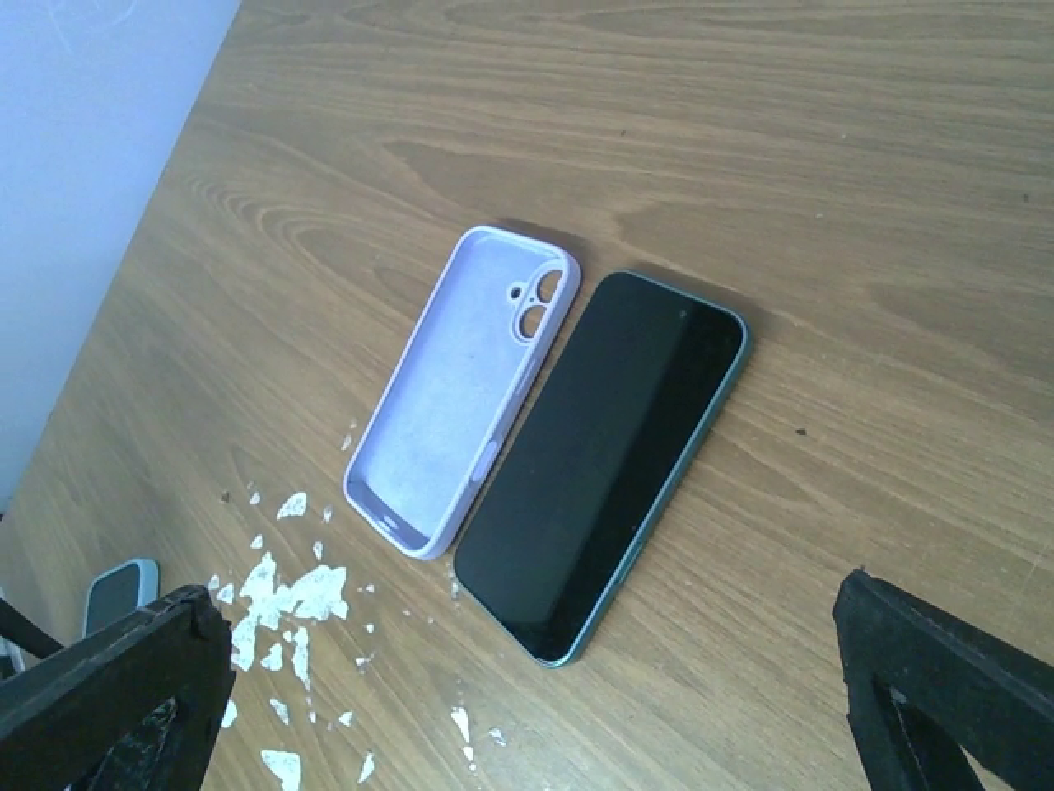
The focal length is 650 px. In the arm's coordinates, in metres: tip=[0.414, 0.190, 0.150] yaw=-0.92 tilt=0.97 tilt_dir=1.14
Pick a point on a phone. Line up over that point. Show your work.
Phone: pixel (643, 378)
Spot straight below the gripper: (781, 627)
Offset right in the picture: about -0.036 m
Offset up in the picture: about 0.089 m
Picture right, in the arm's axes = (cos(yaw), sin(yaw)) = (cos(-0.92), sin(-0.92)) = (0.606, -0.796)
Picture up, in the arm's axes = (-sin(yaw), cos(yaw)) = (0.796, 0.606)
Move = offset right * picture right + offset up * picture up = -0.036 * (0.606, -0.796) + 0.089 * (0.796, 0.606) = (0.049, 0.083) m
Target = tip + move = (0.414, 0.190) + (0.049, 0.083) = (0.463, 0.273) m
Length of the move = sqrt(0.049^2 + 0.083^2) = 0.096 m
Lined up before moving (within 0.02 m)? 0.096 >= 0.02, so no
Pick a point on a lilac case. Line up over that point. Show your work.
Lilac case: pixel (463, 378)
Spot straight below the gripper: (781, 627)
Offset right in the picture: about -0.129 m
Offset up in the picture: about 0.113 m
Picture right, in the arm's axes = (cos(yaw), sin(yaw)) = (cos(-0.92), sin(-0.92)) = (0.606, -0.796)
Picture up, in the arm's axes = (-sin(yaw), cos(yaw)) = (0.796, 0.606)
Move = offset right * picture right + offset up * picture up = -0.129 * (0.606, -0.796) + 0.113 * (0.796, 0.606) = (0.012, 0.171) m
Target = tip + move = (0.414, 0.190) + (0.012, 0.171) = (0.426, 0.361) m
Length of the move = sqrt(0.012^2 + 0.171^2) = 0.171 m
Lined up before moving (within 0.02 m)? 0.171 >= 0.02, so no
